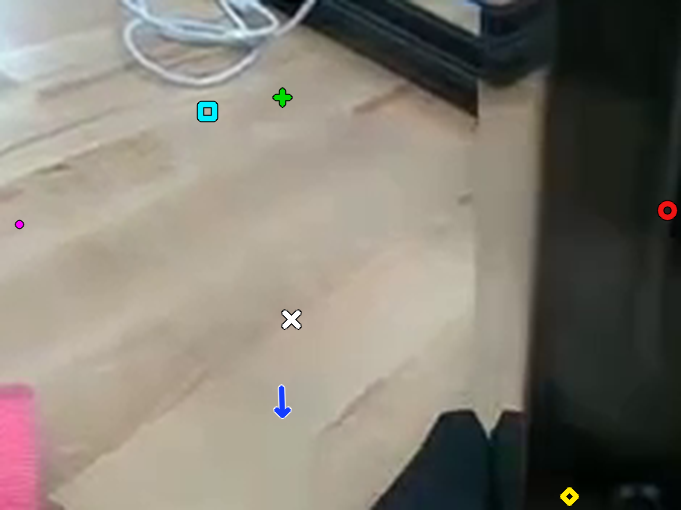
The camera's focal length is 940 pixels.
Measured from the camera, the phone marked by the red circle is 5.6 centimeters away.
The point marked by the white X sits 38.0 centimeters from the camera.
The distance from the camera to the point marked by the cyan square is 50.0 centimeters.
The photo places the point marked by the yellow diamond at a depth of 6.6 centimeters.
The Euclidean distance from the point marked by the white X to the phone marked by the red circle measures 32.7 centimeters.
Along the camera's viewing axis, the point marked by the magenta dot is 38.5 centimeters out.
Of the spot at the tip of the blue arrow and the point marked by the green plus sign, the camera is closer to the spot at the tip of the blue arrow.
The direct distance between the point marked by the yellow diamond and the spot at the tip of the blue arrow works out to 27.4 centimeters.
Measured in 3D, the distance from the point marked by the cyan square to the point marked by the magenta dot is 14.2 centimeters.
